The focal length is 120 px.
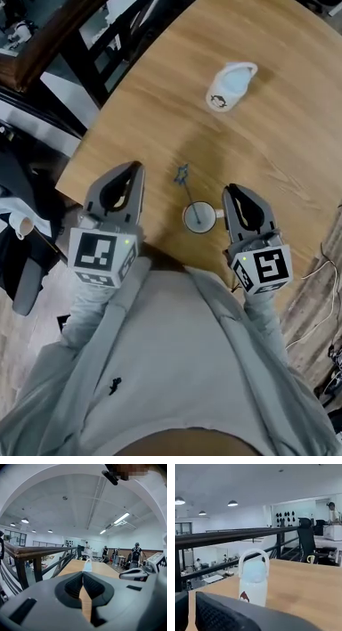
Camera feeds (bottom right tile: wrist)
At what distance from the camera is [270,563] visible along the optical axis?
0.997m

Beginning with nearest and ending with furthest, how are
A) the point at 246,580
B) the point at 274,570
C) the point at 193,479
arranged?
the point at 246,580
the point at 274,570
the point at 193,479

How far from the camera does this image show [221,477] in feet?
15.088

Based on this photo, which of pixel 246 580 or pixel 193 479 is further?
pixel 193 479

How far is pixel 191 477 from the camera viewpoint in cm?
378.7

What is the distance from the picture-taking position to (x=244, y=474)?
4.811m

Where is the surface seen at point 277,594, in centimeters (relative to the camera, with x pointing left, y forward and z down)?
(-9.4, 54.0, 20.0)

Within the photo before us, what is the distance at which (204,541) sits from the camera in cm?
62.0

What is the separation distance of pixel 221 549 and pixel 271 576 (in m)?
7.474

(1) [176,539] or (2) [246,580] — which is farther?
(1) [176,539]

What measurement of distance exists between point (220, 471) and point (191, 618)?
5174mm

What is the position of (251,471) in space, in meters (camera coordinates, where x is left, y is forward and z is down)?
(0.036, 4.750, -3.242)

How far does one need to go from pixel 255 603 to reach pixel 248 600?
0.022 m

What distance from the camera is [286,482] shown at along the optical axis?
559.6 cm

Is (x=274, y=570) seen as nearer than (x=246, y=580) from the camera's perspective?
No

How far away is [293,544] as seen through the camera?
6261mm

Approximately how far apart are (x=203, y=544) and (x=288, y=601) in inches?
19.93

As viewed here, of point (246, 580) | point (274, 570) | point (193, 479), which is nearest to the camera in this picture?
point (246, 580)

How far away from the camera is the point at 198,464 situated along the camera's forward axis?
311.9cm

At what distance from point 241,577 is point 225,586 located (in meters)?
0.263

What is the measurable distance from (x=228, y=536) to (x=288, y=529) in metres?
1.338

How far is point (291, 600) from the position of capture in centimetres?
50.3

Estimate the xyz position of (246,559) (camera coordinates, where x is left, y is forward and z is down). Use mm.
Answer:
(97, 1034, 101)
